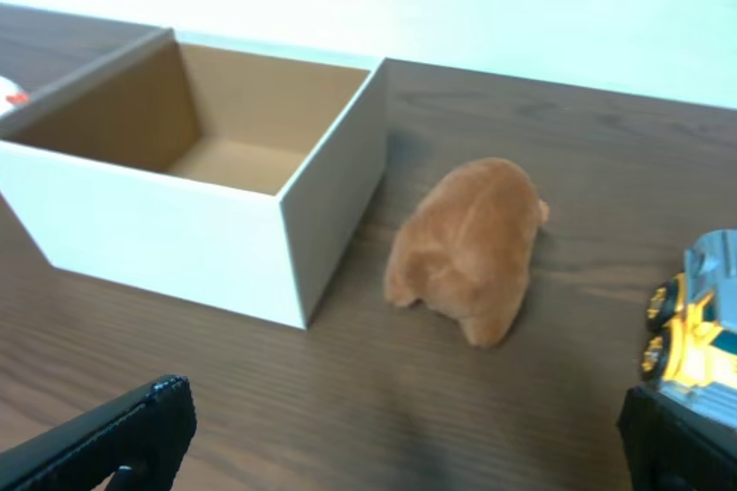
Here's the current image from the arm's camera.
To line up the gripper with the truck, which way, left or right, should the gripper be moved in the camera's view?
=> right
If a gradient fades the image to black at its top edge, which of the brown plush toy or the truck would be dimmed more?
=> the brown plush toy
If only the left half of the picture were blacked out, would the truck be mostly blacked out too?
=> no
